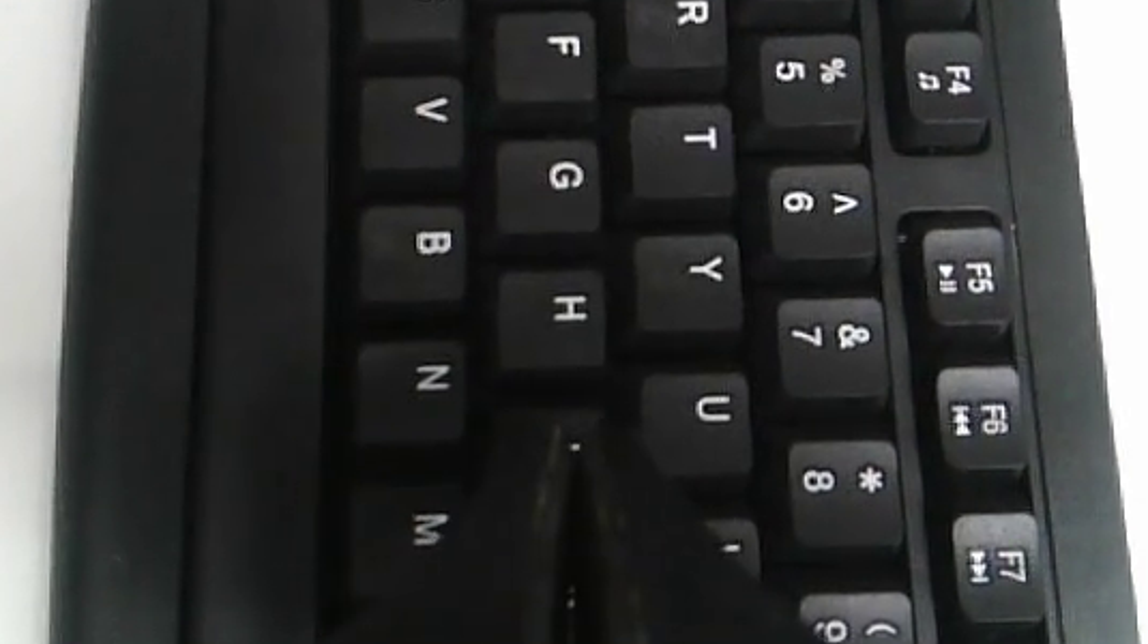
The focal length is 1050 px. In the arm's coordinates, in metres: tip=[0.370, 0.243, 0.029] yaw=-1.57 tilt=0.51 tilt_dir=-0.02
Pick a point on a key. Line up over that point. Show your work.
Key: at (413, 383)
Where the gripper would land: (566, 534)
Offset right in the image ~ -0.021 m
Offset up in the image ~ 0.019 m
Image right, in the arm's axes = (cos(yaw), sin(yaw)) = (cos(-1.57), sin(-1.57)) = (0.001, -1.000)
Image up, in the arm's axes = (-sin(yaw), cos(yaw)) = (1.000, 0.001)
Move = offset right * image right + offset up * image up = -0.021 * (0.001, -1.000) + 0.019 * (1.000, 0.001) = (0.019, 0.021) m
Goal = tip + move = (0.370, 0.243) + (0.019, 0.021) = (0.389, 0.264) m
Length of the move = sqrt(0.019**2 + 0.021**2) = 0.028 m
Lined up before the move (within 0.02 m)? 0.028 >= 0.02, so no
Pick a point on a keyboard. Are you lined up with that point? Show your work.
Keyboard: at (631, 104)
Where the gripper would land: (566, 534)
Offset right in the image ~ 0.008 m
Offset up in the image ~ 0.060 m
Image right, in the arm's axes = (cos(yaw), sin(yaw)) = (cos(-1.57), sin(-1.57)) = (0.001, -1.000)
Image up, in the arm's axes = (-sin(yaw), cos(yaw)) = (1.000, 0.001)
Move = offset right * image right + offset up * image up = 0.008 * (0.001, -1.000) + 0.060 * (1.000, 0.001) = (0.060, -0.008) m
Goal = tip + move = (0.370, 0.243) + (0.060, -0.008) = (0.430, 0.235) m
Length of the move = sqrt(0.060**2 + (-0.008)**2) = 0.061 m
Lined up (within 0.02 m)? 0.061 >= 0.02, so no
